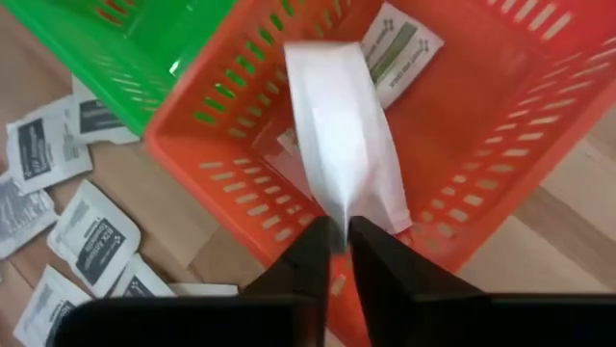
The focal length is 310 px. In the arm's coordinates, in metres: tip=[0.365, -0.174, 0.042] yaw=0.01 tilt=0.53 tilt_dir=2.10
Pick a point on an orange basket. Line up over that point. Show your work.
Orange basket: at (512, 93)
Spot straight below the gripper: (361, 221)
Error right in the image ≈ 0.070 m
Error up in the image ≈ 0.059 m
Image right, in the arm's axes = (cos(yaw), sin(yaw)) = (cos(0.01), sin(0.01)) = (1.000, 0.010)
Image up, in the arm's axes = (-sin(yaw), cos(yaw)) = (-0.010, 1.000)
Move = error right * image right + error up * image up = 0.070 * (1.000, 0.010) + 0.059 * (-0.010, 1.000) = (0.069, 0.060) m
Goal = tip + move = (0.365, -0.174) + (0.069, 0.060) = (0.434, -0.114) m
Distance to move = sqrt(0.069^2 + 0.060^2) = 0.091 m
Lined up before the move (within 0.02 m)? 0.091 >= 0.02, so no
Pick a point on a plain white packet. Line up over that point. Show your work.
Plain white packet: at (349, 157)
Spot straight below the gripper: (361, 221)
Error right in the image ≈ 0.002 m
Error up in the image ≈ 0.025 m
Image right, in the arm's axes = (cos(yaw), sin(yaw)) = (cos(0.01), sin(0.01)) = (1.000, 0.010)
Image up, in the arm's axes = (-sin(yaw), cos(yaw)) = (-0.010, 1.000)
Move = error right * image right + error up * image up = 0.002 * (1.000, 0.010) + 0.025 * (-0.010, 1.000) = (0.002, 0.025) m
Goal = tip + move = (0.365, -0.174) + (0.002, 0.025) = (0.367, -0.149) m
Distance to move = sqrt(0.002^2 + 0.025^2) = 0.025 m
Lined up before the move (within 0.02 m)? 0.025 >= 0.02, so no
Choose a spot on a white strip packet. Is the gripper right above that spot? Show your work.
White strip packet: at (59, 295)
Spot straight below the gripper: (361, 221)
Error right in the image ≈ -0.187 m
Error up in the image ≈ -0.048 m
Image right, in the arm's axes = (cos(yaw), sin(yaw)) = (cos(0.01), sin(0.01)) = (1.000, 0.010)
Image up, in the arm's axes = (-sin(yaw), cos(yaw)) = (-0.010, 1.000)
Move = error right * image right + error up * image up = -0.187 * (1.000, 0.010) + (-0.048) * (-0.010, 1.000) = (-0.187, -0.050) m
Goal = tip + move = (0.365, -0.174) + (-0.187, -0.050) = (0.178, -0.224) m
Distance to move = sqrt((-0.187)^2 + (-0.050)^2) = 0.194 m
Lined up (within 0.02 m)? 0.194 >= 0.02, so no
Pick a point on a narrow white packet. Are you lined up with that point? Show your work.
Narrow white packet: at (94, 235)
Spot straight below the gripper: (361, 221)
Error right in the image ≈ -0.161 m
Error up in the image ≈ -0.011 m
Image right, in the arm's axes = (cos(yaw), sin(yaw)) = (cos(0.01), sin(0.01)) = (1.000, 0.010)
Image up, in the arm's axes = (-sin(yaw), cos(yaw)) = (-0.010, 1.000)
Move = error right * image right + error up * image up = -0.161 * (1.000, 0.010) + (-0.011) * (-0.010, 1.000) = (-0.161, -0.013) m
Goal = tip + move = (0.365, -0.174) + (-0.161, -0.013) = (0.204, -0.187) m
Distance to move = sqrt((-0.161)^2 + (-0.013)^2) = 0.162 m
Lined up (within 0.02 m)? 0.162 >= 0.02, so no
